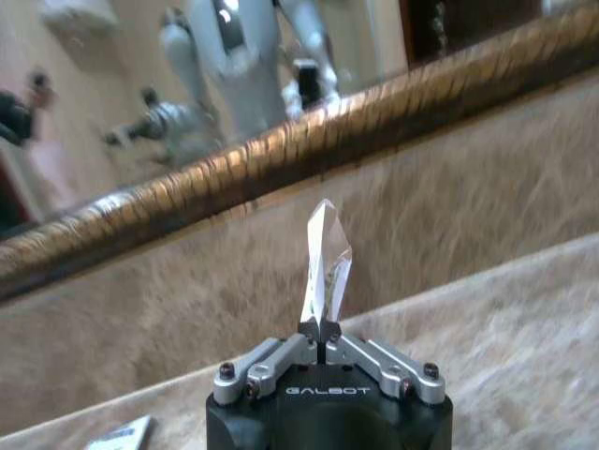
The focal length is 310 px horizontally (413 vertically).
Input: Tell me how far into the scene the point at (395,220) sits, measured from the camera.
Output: about 31.8 cm
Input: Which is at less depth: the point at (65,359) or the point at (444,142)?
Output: the point at (444,142)
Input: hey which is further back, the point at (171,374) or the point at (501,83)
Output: the point at (171,374)
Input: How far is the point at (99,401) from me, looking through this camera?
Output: about 37.9 cm
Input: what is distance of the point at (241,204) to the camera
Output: about 31.5 cm
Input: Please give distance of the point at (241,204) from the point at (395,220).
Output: about 16.0 cm
